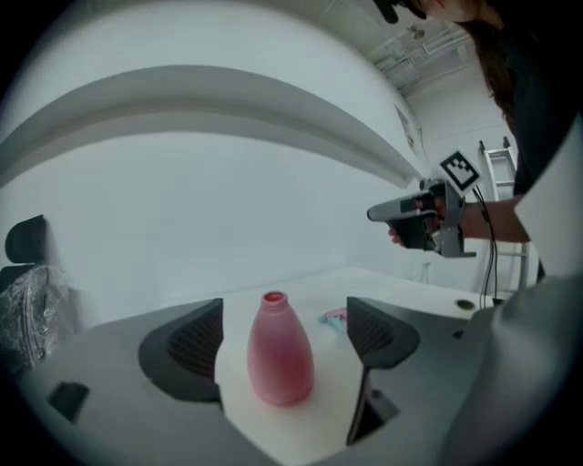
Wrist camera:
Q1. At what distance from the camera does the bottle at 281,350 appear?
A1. 9.9 centimetres or so.

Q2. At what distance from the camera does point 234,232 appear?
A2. 42.9 centimetres or so.

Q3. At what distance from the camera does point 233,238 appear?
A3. 42.8 centimetres or so.

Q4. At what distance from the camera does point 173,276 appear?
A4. 33.8 centimetres or so.

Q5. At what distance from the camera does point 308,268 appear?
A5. 57.4 centimetres or so.

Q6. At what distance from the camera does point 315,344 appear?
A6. 20.8 centimetres or so.

